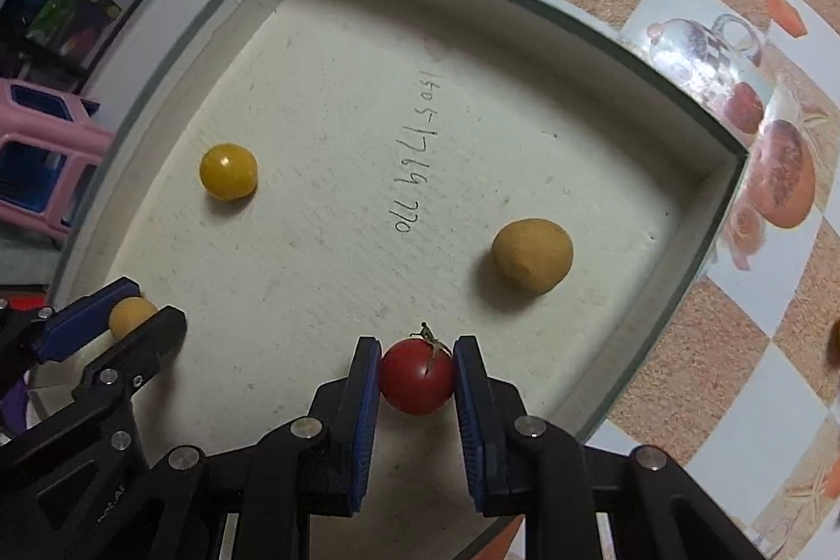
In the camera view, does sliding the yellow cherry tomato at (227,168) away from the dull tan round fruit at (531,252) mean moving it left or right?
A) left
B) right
A
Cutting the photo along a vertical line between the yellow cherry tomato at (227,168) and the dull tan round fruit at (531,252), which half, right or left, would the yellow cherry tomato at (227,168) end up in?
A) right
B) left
B
